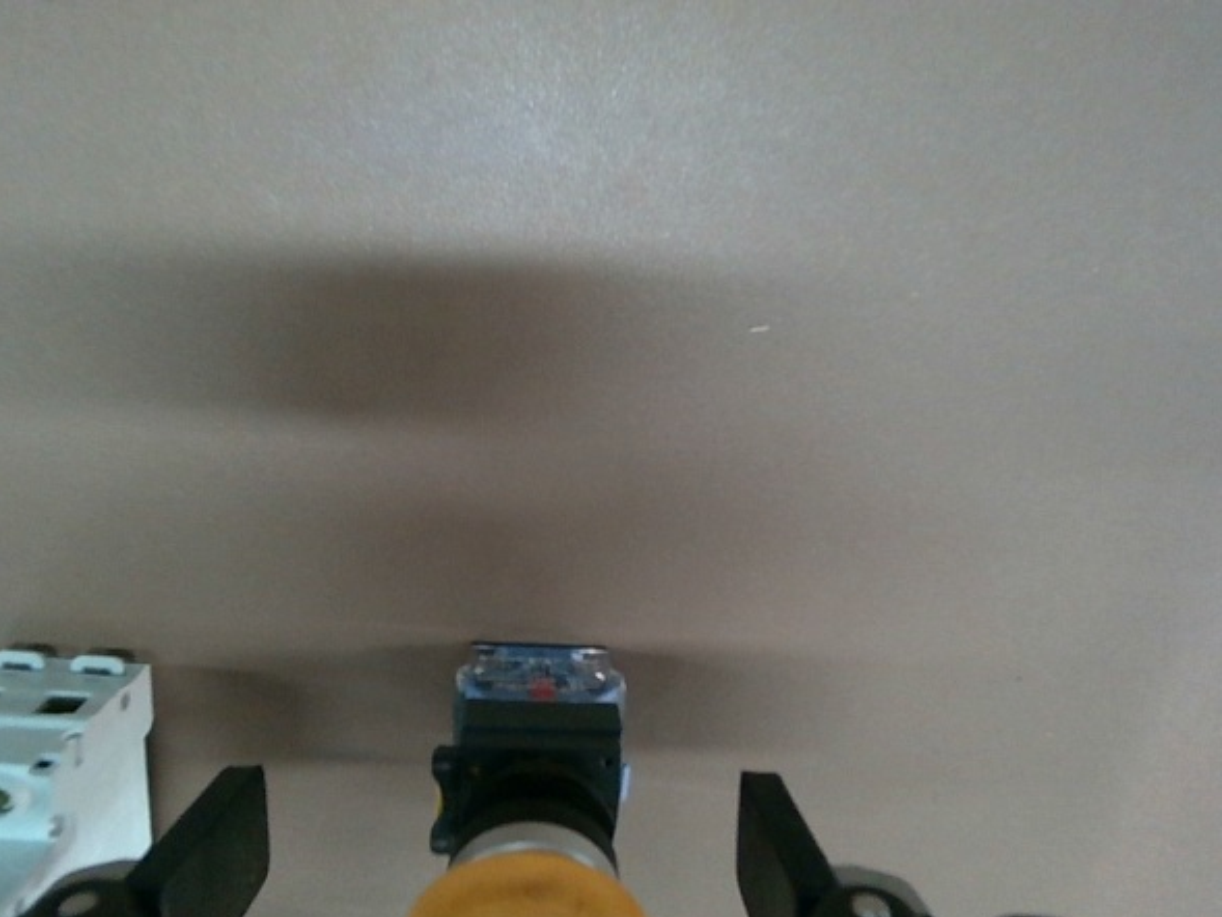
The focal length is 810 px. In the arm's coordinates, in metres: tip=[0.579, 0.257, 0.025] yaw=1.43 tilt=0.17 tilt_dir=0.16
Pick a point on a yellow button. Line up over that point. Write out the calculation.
Yellow button: pixel (530, 915)
Where the gripper would land: (510, 714)
Offset right in the picture ≈ 0.004 m
Offset up in the picture ≈ 0.014 m (measured parallel to the ground, though from here the point appears below the landing spot)
Picture right, in the arm's axes = (cos(yaw), sin(yaw)) = (cos(1.43), sin(1.43)) = (0.140, 0.990)
Picture up, in the arm's axes = (-sin(yaw), cos(yaw)) = (-0.990, 0.140)
Move = offset right * picture right + offset up * picture up = 0.004 * (0.140, 0.990) + 0.014 * (-0.990, 0.140) = (-0.013, 0.006) m
New position = tip + move = (0.579, 0.257) + (-0.013, 0.006) = (0.566, 0.263) m
Distance to move = sqrt((-0.013)^2 + 0.006^2) = 0.014 m
Lined up before moving (within 0.02 m)? 0.014 < 0.02, so yes
